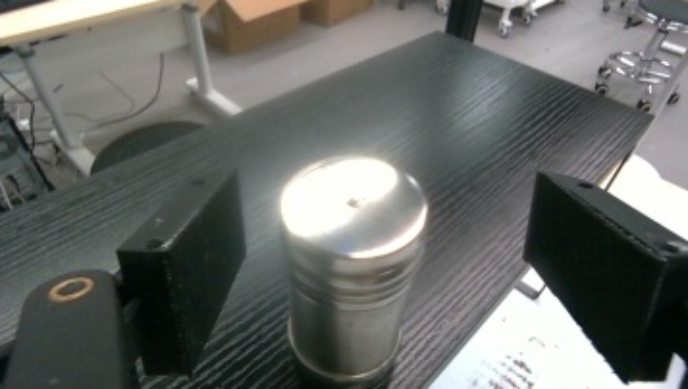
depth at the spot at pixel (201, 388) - 0.153 m
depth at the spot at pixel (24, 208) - 0.213 m
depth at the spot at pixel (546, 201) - 0.096 m
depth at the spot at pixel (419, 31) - 2.580 m
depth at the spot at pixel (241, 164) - 0.242 m
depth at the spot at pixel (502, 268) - 0.197 m
